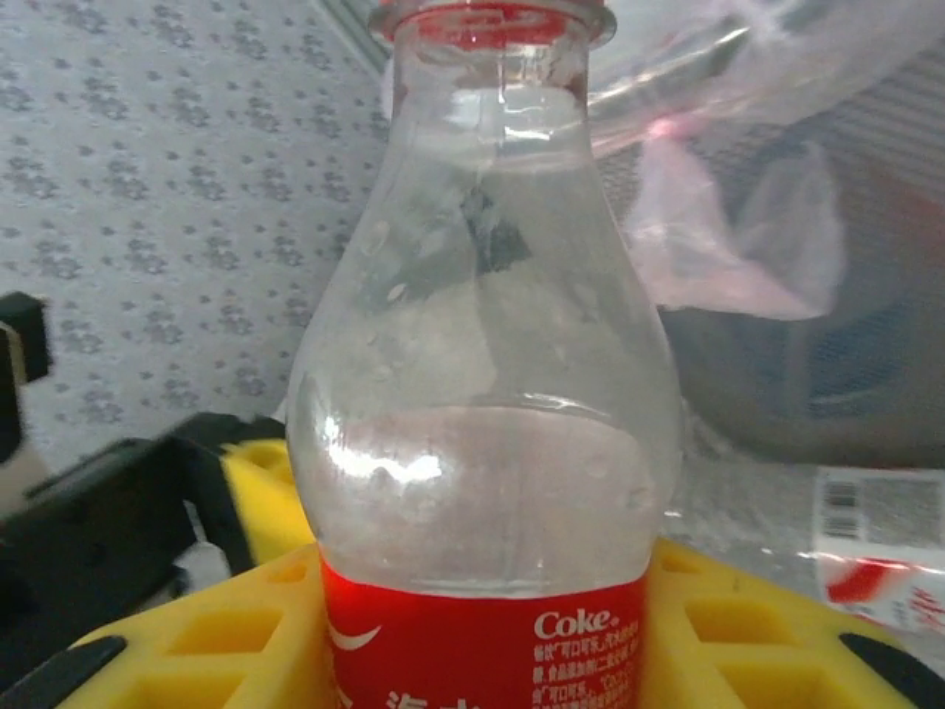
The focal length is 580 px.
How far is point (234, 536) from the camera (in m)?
0.19
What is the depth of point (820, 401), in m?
0.26
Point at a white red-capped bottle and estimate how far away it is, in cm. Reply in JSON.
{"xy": [483, 392], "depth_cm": 6.3}
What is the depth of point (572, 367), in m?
0.07
